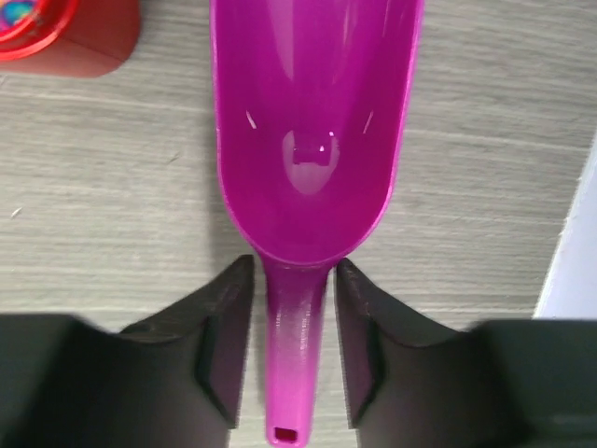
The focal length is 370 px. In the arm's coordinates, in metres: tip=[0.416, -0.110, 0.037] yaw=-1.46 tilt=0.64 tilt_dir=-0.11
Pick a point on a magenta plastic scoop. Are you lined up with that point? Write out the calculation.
Magenta plastic scoop: at (313, 74)
Spot straight below the gripper: (293, 267)
Error right in the image: about 0.006 m
Error up in the image: about 0.074 m
Image right, in the arm's axes = (cos(yaw), sin(yaw)) = (cos(-1.46), sin(-1.46)) = (0.111, -0.994)
Image up, in the arm's axes = (-sin(yaw), cos(yaw)) = (0.994, 0.111)
Move = error right * image right + error up * image up = 0.006 * (0.111, -0.994) + 0.074 * (0.994, 0.111) = (0.074, 0.002) m
New position = tip + move = (0.416, -0.110) + (0.074, 0.002) = (0.490, -0.108) m
Length of the move = sqrt(0.074^2 + 0.002^2) = 0.074 m
Lined up (within 0.02 m)? 0.074 >= 0.02, so no
